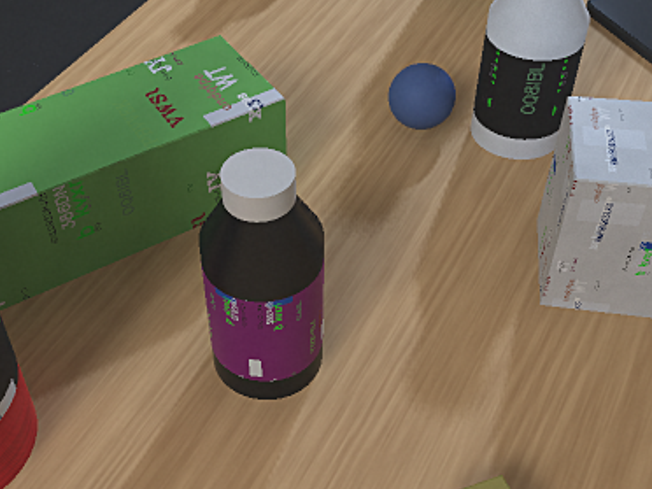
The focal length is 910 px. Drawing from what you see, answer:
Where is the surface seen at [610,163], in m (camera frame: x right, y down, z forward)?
(0.124, -0.036, 0.414)

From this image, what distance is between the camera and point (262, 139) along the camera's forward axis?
0.488 meters

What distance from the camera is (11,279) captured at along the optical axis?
1.473 feet

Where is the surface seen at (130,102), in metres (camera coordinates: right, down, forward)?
(-0.104, -0.076, 0.474)

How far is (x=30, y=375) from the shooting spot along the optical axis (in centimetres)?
43.1

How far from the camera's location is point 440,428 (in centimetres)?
41.8

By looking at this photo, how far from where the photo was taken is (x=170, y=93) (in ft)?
1.574

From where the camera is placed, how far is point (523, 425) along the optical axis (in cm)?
42.0

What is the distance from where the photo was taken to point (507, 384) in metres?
0.435

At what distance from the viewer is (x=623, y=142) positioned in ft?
1.393

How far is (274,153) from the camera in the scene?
0.367 meters
